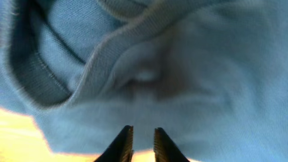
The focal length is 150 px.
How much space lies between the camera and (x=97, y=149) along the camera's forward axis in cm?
14.5

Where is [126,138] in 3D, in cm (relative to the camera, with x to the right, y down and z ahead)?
(-0.9, 3.0, 7.7)

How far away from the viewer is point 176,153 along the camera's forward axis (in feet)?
0.200

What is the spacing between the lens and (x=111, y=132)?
130mm

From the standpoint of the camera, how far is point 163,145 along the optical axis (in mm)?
71

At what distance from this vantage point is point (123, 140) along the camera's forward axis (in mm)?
74

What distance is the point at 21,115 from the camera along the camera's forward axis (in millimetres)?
203

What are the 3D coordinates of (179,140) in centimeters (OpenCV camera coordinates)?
(3.0, 5.1, 12.6)

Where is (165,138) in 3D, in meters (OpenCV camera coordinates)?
(0.011, 0.029, 0.075)

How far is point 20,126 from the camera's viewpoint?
0.213m

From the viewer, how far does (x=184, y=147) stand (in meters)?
0.129

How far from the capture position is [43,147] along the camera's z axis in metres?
0.218
